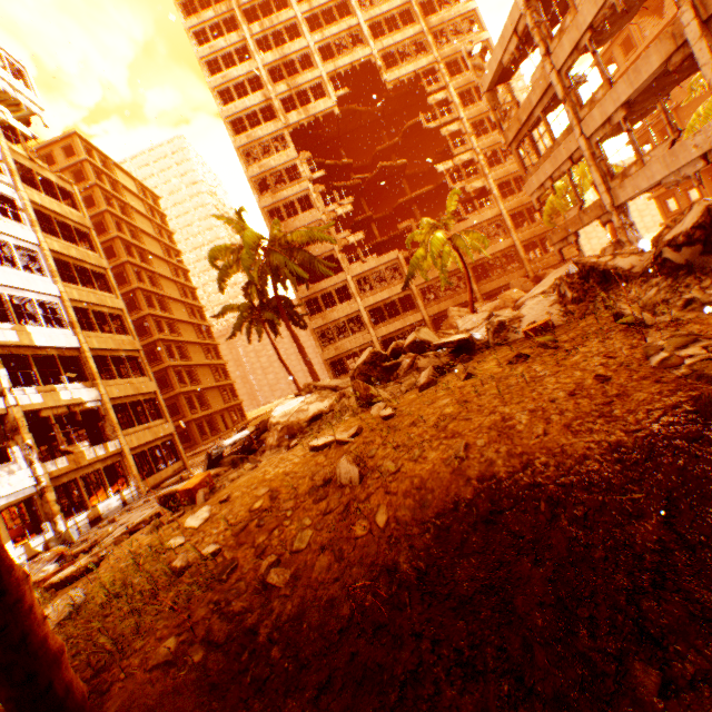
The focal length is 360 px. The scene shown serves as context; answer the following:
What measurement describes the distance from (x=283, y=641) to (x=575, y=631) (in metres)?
2.67

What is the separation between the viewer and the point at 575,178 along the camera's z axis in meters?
28.4

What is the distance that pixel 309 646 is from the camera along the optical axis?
3.44 m

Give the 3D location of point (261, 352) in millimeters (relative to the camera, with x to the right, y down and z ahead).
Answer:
(-20514, -850, 77688)

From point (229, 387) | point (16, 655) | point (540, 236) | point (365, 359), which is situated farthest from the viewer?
point (229, 387)

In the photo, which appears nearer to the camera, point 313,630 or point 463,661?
point 463,661

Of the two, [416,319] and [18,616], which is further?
[416,319]

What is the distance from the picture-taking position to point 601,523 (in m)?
3.18

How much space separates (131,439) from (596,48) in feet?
93.9

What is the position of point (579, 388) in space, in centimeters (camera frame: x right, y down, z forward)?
(283, 42, 452)

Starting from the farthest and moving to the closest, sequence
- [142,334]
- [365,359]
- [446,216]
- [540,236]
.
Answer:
[142,334] > [540,236] > [446,216] > [365,359]

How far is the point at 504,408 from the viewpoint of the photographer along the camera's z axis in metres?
4.83

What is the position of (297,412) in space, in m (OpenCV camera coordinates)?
(-1.75, 1.69, 10.70)

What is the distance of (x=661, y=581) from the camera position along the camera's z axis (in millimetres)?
2807

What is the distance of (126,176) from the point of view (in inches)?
1829

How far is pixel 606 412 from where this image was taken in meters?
4.02

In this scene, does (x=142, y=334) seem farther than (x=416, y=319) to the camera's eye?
Yes

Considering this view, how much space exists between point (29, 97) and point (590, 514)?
119ft

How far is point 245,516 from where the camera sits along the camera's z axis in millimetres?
5492

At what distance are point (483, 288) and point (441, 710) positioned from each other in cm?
3230

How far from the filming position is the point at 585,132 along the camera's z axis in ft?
47.2

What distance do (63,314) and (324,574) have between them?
2197cm

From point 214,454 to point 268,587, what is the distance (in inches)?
242
